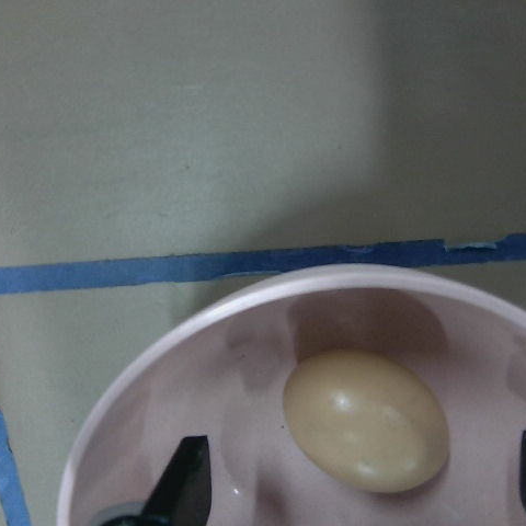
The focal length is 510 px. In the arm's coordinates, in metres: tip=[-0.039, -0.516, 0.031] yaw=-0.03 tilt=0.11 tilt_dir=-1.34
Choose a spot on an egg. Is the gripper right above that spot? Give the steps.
Egg: pixel (365, 420)
Where the gripper would land: (361, 447)
Error right in the picture ~ 0.002 m
Error up in the picture ~ 0.010 m
Picture right, in the arm's axes = (cos(yaw), sin(yaw)) = (cos(-0.03), sin(-0.03)) = (1.000, -0.030)
Picture up, in the arm's axes = (-sin(yaw), cos(yaw)) = (0.030, 1.000)
Move = error right * picture right + error up * picture up = 0.002 * (1.000, -0.030) + 0.010 * (0.030, 1.000) = (0.002, 0.010) m
Target = tip + move = (-0.039, -0.516) + (0.002, 0.010) = (-0.037, -0.506) m
Length of the move = sqrt(0.002**2 + 0.010**2) = 0.010 m
Lined up (within 0.02 m)? 0.010 < 0.02, so yes
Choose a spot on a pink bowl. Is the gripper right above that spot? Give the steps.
Pink bowl: pixel (483, 341)
Where the gripper would land: (361, 447)
Error right in the picture ~ 0.043 m
Error up in the picture ~ 0.028 m
Picture right, in the arm's axes = (cos(yaw), sin(yaw)) = (cos(-0.03), sin(-0.03)) = (1.000, -0.030)
Picture up, in the arm's axes = (-sin(yaw), cos(yaw)) = (0.030, 1.000)
Move = error right * picture right + error up * picture up = 0.043 * (1.000, -0.030) + 0.028 * (0.030, 1.000) = (0.044, 0.027) m
Target = tip + move = (-0.039, -0.516) + (0.044, 0.027) = (0.005, -0.489) m
Length of the move = sqrt(0.044**2 + 0.027**2) = 0.052 m
Lined up (within 0.02 m)? 0.052 >= 0.02, so no
